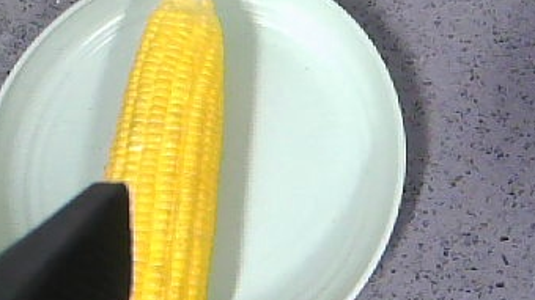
<question>Relative to where the hand is now, is the bumpy yellow corn cob at (166, 146) left or right?</question>
<answer>left</answer>
<question>Along the approach axis only, how far from the fingertips to the white plate at (313, 170) in millimeters? Digits only.</question>
<answer>215</answer>
<question>Quick one: lateral offset from the jaws to the white plate at (313, 170) in millimeters? Digits only. Use signs: + is right.</question>
<answer>-9</answer>
<question>430 millimetres forward along the gripper axis — would that still leave it short of the bumpy yellow corn cob at (166, 146)? (yes/no)</question>
<answer>No.</answer>
